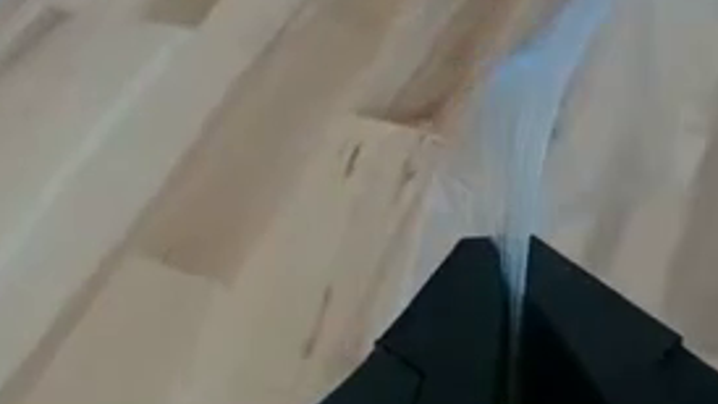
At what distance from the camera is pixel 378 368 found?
0.230 feet

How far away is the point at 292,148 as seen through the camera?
324mm

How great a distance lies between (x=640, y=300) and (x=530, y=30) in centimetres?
12.9

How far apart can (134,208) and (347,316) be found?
9.8 cm

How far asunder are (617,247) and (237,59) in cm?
18.1

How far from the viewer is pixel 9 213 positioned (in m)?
0.333

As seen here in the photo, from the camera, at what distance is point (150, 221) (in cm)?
31.6

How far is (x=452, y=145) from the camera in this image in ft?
1.015

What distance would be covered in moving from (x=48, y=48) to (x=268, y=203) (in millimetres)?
155

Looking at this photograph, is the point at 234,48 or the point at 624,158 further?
the point at 234,48

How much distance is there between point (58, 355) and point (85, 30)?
17.1 cm

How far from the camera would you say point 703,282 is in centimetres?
25.6

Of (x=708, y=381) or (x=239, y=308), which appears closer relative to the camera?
(x=708, y=381)

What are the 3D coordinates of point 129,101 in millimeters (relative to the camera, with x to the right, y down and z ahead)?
(-96, -43, 359)

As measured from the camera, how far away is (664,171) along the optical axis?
281mm

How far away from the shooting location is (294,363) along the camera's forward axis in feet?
0.883

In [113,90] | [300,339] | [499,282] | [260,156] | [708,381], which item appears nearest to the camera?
[708,381]

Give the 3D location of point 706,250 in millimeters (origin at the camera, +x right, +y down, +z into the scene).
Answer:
(109, 15, 262)

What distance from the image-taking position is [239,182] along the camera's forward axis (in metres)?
0.319

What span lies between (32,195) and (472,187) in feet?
0.563

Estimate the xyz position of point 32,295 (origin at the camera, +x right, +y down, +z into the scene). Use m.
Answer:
(-0.114, 0.032, 0.306)

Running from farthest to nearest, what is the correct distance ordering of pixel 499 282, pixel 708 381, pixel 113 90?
1. pixel 113 90
2. pixel 499 282
3. pixel 708 381

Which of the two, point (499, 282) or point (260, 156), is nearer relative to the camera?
point (499, 282)
